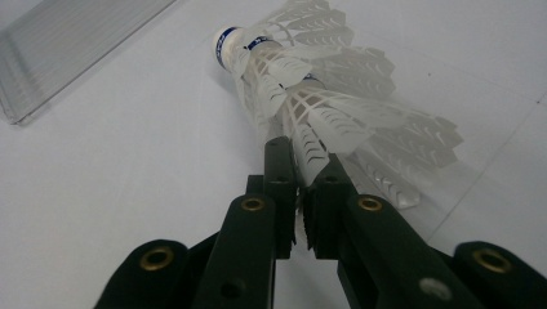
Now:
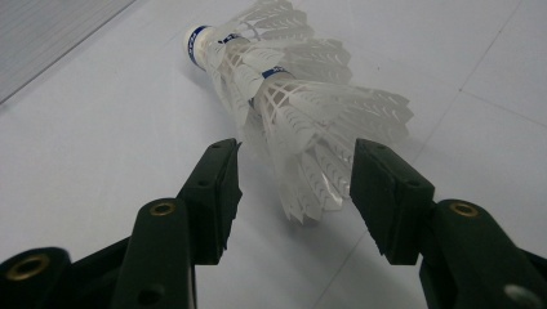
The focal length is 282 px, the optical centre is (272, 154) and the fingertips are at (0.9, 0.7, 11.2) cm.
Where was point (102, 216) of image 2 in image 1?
[119, 222]
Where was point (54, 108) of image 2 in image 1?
[89, 109]
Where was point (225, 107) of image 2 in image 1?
[248, 118]
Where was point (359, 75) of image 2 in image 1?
[405, 83]
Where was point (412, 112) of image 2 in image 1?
[461, 137]
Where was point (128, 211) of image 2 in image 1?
[144, 219]
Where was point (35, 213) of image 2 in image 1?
[60, 212]
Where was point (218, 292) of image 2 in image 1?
out of view
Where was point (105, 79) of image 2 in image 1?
[137, 81]
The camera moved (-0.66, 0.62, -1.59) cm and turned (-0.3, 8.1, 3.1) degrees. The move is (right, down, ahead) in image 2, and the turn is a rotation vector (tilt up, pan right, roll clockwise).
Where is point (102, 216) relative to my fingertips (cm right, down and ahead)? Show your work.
Match in image 1: (119, 222)
Lens distortion: small
Corrected for the turn = (119, 222) rotated by (0.3, -8.1, -3.1) degrees = (67, 237)
Disparity in x = 67 - 102 = -35 px
Pixels from centre = 67 - 272 = -205 px
Depth = (focal length * move right - pixels from centre * move ahead) / disparity = (282 * (-0.66) - (-205) * (-1.59)) / (-35) = (-186.12 - 325.95) / (-35) = -512.07 / (-35) = 14.6 cm
Right of the camera = (x - centre x) * depth / focal length = (102 - 272) * 14.6 / 282 = -8.8 cm
Down from the camera = (y - centre y) * depth / focal length = (216 - 154) * 14.6 / 282 = 3.2 cm
Offset = (right, down, depth) - fingertips = (-8.8, 3.2, 14.6) - (0.9, 0.7, 11.2) = (-9.7, 2.5, 3.4) cm
Would the fingertips close on that exact spot? no
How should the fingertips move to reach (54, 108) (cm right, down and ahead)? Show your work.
Match in image 1: (89, 109)
Lens distortion: small
Corrected for the turn = (89, 109) rotated by (0.3, -8.1, -3.1) degrees = (23, 115)
Disparity in x = 23 - 54 = -31 px
Pixels from centre = 23 - 272 = -249 px
Depth = (focal length * move right - pixels from centre * move ahead) / disparity = (282 * (-0.66) - (-249) * (-1.59)) / (-31) = (-186.12 - 395.91) / (-31) = -582.03 / (-31) = 18.8 cm
Right of the camera ~ -14.7 cm
Down from the camera ~ -3.1 cm
Offset = (right, down, depth) - fingertips = (-14.7, -3.1, 18.8) - (0.9, 0.7, 11.2) = (-15.6, -3.8, 7.6) cm
Would the fingertips close on that exact spot? no
